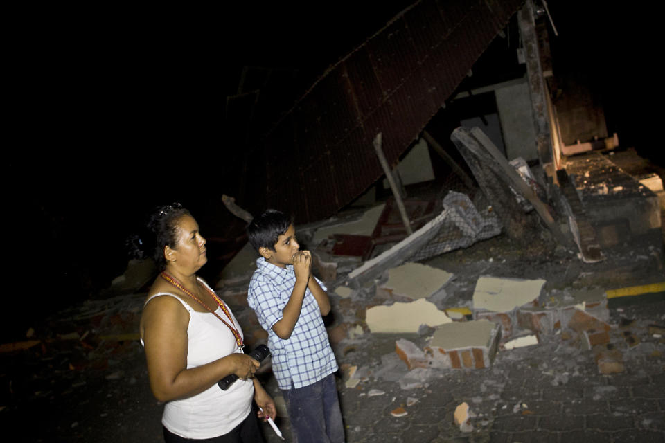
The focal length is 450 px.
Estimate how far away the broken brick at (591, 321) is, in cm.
388.5
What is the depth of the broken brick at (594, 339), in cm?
369.5
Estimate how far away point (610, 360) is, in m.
3.369
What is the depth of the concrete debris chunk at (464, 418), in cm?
320.5
